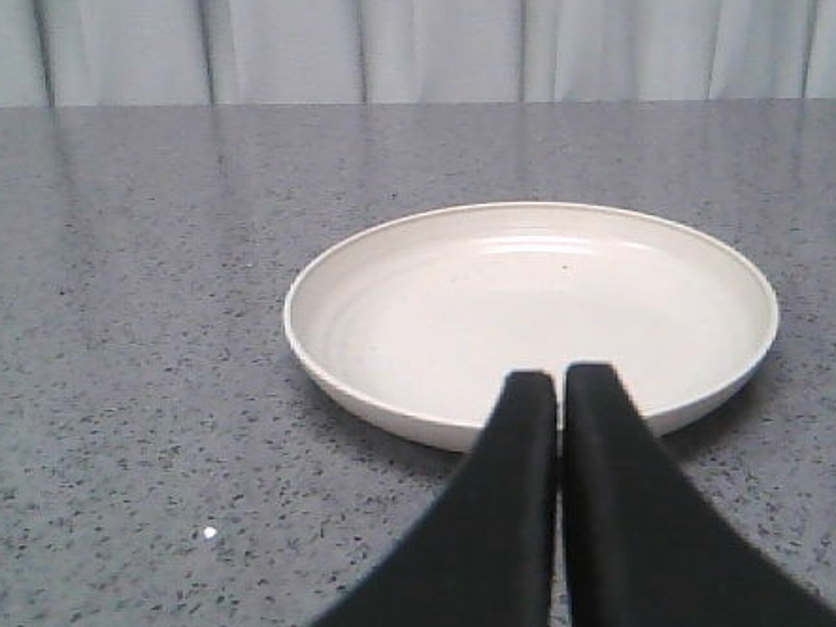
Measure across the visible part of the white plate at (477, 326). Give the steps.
Physical span ≈ 18.8 cm
Edge pixels: (291, 344), (776, 299)
Span in pixels = √((776 − 291)² + (344 − 299)²) = 487 px
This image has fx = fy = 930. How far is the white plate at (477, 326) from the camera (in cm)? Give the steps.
Depth = focal length × physical span ÷ span in pixels = 930 × 18.8 ÷ 487 = 35.9 cm
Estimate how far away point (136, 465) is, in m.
0.318
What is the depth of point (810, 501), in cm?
30.4
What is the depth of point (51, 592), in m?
0.264
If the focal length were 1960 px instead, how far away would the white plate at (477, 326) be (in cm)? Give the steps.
Depth = focal length × physical span ÷ span in pixels = 1960 × 18.8 ÷ 487 = 75.7 cm
